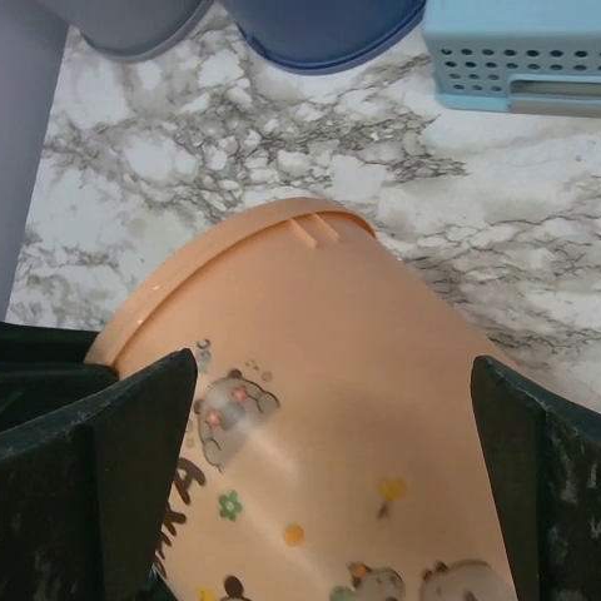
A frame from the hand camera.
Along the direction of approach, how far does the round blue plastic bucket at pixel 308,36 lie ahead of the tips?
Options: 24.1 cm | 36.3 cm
36.3 cm

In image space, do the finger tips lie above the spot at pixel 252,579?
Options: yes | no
yes

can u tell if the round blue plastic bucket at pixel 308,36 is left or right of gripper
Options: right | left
left

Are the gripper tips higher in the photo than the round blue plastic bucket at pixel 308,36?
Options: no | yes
no

